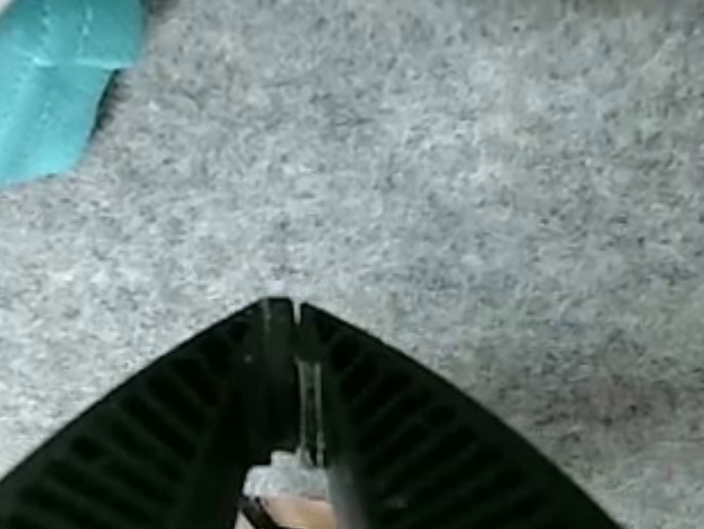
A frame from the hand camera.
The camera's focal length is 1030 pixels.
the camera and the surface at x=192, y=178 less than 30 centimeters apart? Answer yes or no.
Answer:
Yes
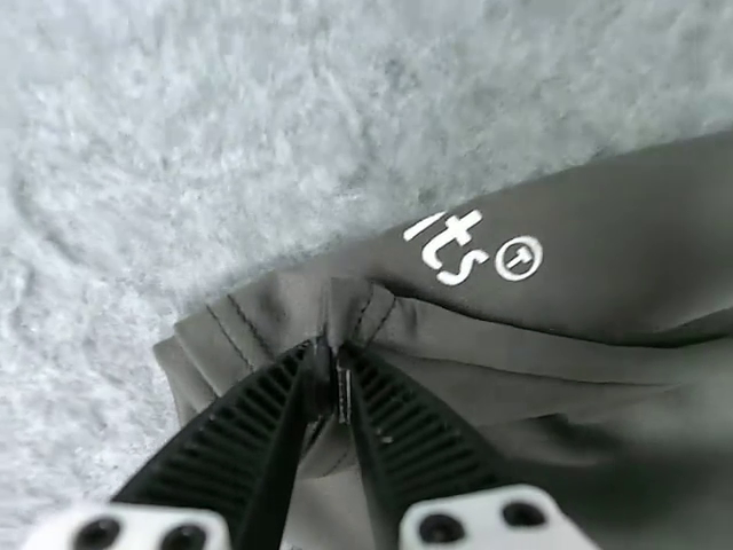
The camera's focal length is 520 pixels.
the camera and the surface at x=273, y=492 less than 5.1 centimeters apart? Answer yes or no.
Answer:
No
